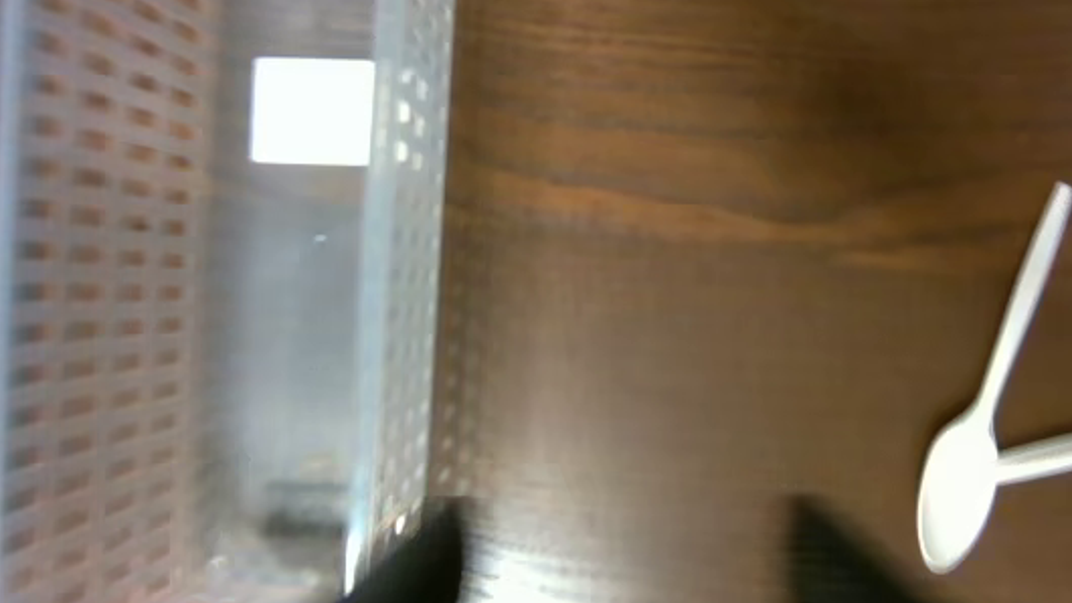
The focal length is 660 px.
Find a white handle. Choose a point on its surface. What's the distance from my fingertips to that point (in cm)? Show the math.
Where the fingertips would meet: at (615, 547), depth ≈ 9.5 cm
White handle: at (1042, 247), depth ≈ 27.8 cm
Ahead = object depth - fingertip depth = 27.8 - 9.5 = 18.3 cm
Right of the fingertips ≈ 18.2 cm
Down from the fingertips ≈ -6.0 cm
Straight-line distance = √(ahead² + right² + down²) = √(18.3² + 18.2² + (-6.0)²) = 26.5 cm
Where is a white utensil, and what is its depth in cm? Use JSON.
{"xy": [957, 482], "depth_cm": 28.0}
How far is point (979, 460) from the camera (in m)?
0.280
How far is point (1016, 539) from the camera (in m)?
0.280
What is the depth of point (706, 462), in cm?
28.4
